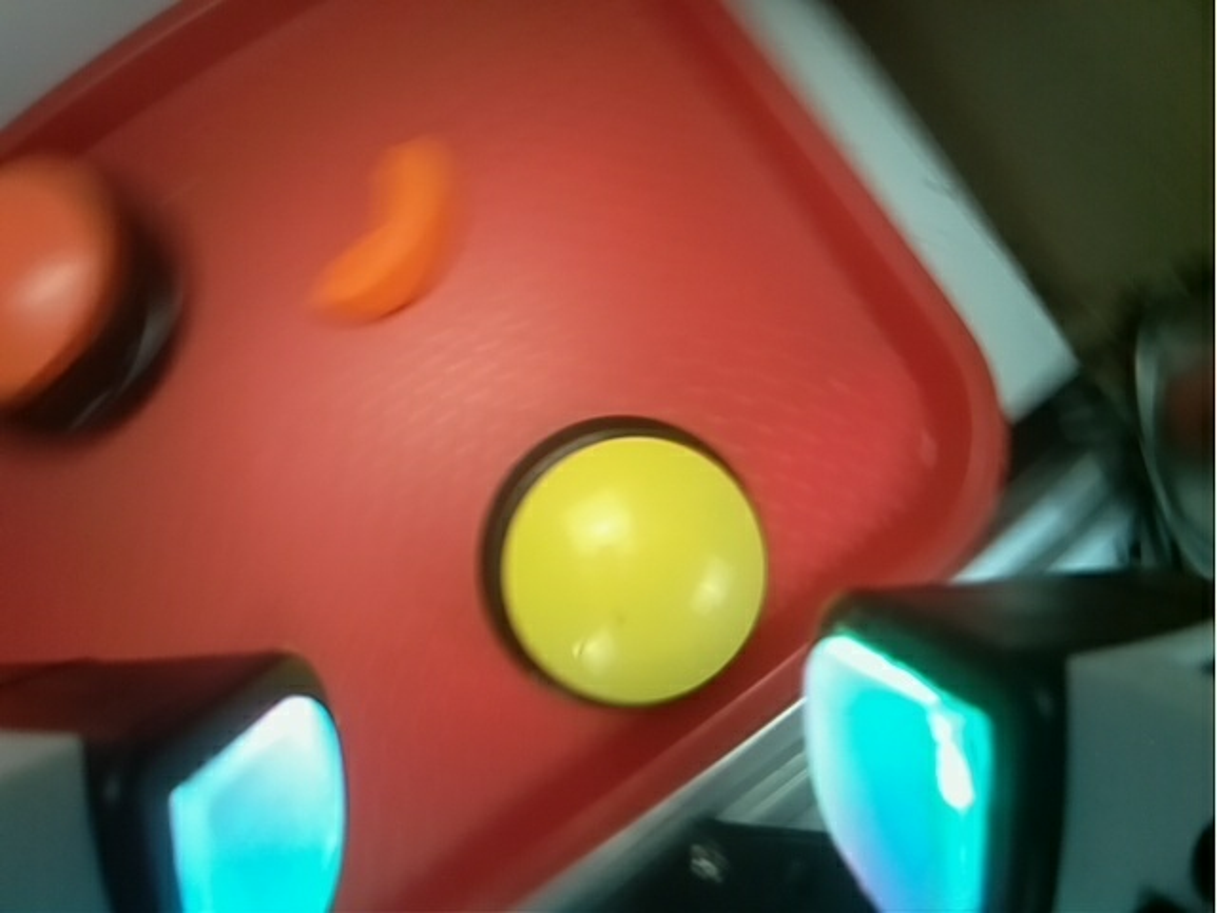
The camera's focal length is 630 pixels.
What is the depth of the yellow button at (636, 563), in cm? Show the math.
True span ≈ 7.8 cm
Opposite edges: (483, 563), (767, 563)
Span in pixels = 767 − 483 = 284 px
Distance = focal length × true span ÷ span in pixels = 630 × 7.8 ÷ 284 = 17.3 cm
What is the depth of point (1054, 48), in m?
0.173
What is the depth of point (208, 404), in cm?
19.9
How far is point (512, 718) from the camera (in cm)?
19.2
